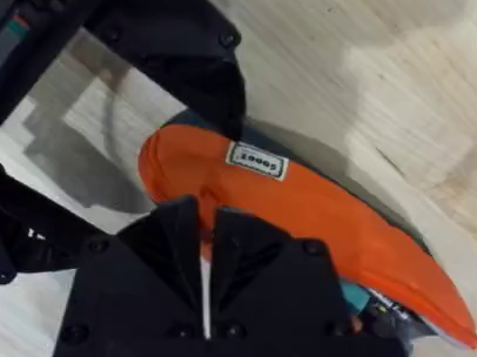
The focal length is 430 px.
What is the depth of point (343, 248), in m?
0.23
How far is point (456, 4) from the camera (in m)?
0.26
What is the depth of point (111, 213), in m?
0.33
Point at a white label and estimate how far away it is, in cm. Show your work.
Position in the image: (246, 155)
Opposite edges: (228, 150), (286, 170)
Size in the image = √((286 − 228)² + (170 − 150)²) = 61 px
True size ≈ 3.7 cm
Depth = focal length × true size / size in the image = 430 × 3.7 / 61 = 26.1 cm
